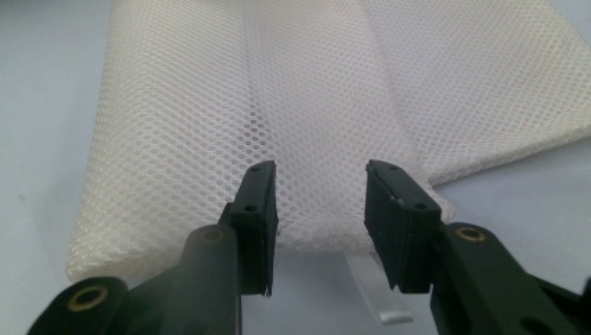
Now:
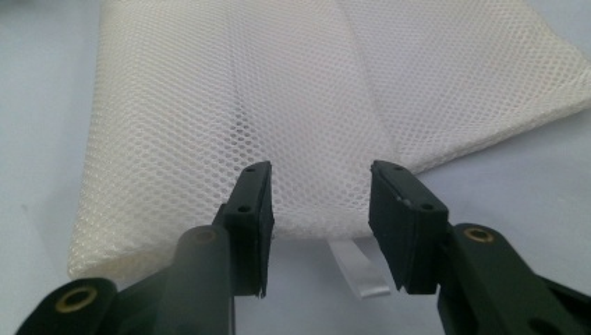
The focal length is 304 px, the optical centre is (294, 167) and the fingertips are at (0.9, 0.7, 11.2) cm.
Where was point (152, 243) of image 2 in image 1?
[160, 248]
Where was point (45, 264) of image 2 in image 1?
[41, 259]
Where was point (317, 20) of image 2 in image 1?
[337, 17]
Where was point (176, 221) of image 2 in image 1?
[185, 225]
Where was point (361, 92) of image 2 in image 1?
[381, 94]
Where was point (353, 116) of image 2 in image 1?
[372, 119]
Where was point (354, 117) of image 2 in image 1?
[373, 120]
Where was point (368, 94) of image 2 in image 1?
[389, 96]
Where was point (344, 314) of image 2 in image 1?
[358, 330]
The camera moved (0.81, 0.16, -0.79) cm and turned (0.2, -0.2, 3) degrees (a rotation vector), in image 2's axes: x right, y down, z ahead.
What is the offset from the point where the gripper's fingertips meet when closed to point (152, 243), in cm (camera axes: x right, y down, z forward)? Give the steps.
Match in image 1: (160, 248)
Lens distortion: small
Corrected for the turn = (160, 248) rotated by (-0.2, 0.2, -3) degrees = (166, 256)
Disparity in x = 166 - 152 = 14 px
Pixels from centre = 166 - 294 = -128 px
Depth = (focal length * move right - pixels from centre * move ahead) / disparity = (304 * 0.81 - (-128) * (-0.79)) / 14 = (246.24 - 101.12) / 14 = 145.12 / 14 = 10.4 cm
Right of the camera = (x - centre x) * depth / focal length = (152 - 294) * 10.4 / 304 = -4.9 cm
Down from the camera = (y - centre y) * depth / focal length = (243 - 167) * 10.4 / 304 = 2.6 cm
Offset = (right, down, depth) - fingertips = (-4.9, 2.6, 10.4) - (0.9, 0.7, 11.2) = (-5.8, 1.9, -0.8) cm
Between the fingers? no
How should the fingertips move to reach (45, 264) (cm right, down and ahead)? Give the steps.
Match in image 1: (41, 259)
Lens distortion: small
Corrected for the turn = (41, 259) rotated by (-0.2, 0.2, -3) degrees = (48, 273)
Disparity in y = 273 - 264 = 9 px, too small to triangulate
Depth: about 14.7 cm
Right of the camera: about -12.2 cm
Down from the camera: about 4.8 cm
Offset = (right, down, depth) - fingertips = (-12.2, 4.8, 14.7) - (0.9, 0.7, 11.2) = (-13.1, 4.1, 3.5) cm
Between the fingers? no
